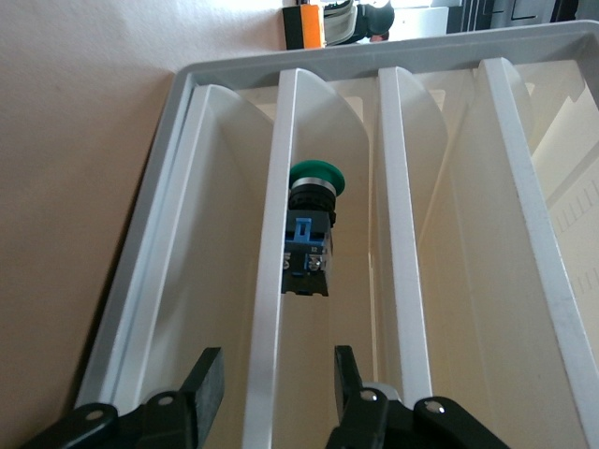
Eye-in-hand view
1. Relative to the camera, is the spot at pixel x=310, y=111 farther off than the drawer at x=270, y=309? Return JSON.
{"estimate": true}
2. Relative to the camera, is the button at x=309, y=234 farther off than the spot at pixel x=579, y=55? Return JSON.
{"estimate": false}
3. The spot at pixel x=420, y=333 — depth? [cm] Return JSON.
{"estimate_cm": 16.2}
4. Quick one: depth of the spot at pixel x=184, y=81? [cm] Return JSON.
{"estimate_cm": 25.4}
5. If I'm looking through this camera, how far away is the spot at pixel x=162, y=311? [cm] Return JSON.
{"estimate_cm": 19.5}
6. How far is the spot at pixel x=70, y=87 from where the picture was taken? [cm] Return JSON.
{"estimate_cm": 16.6}
